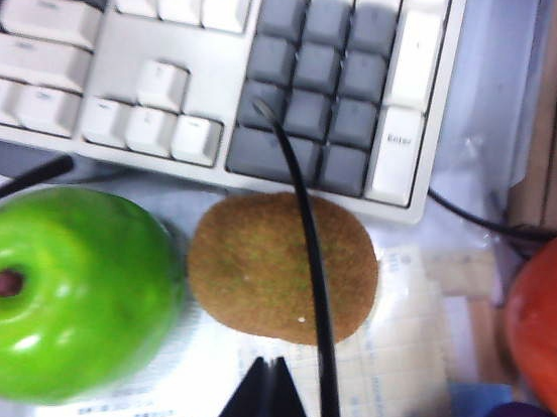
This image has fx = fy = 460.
the green apple sideways distance from gripper ... Left by 6.4 cm
the green apple approach depth from fingertips ... 4.6 cm
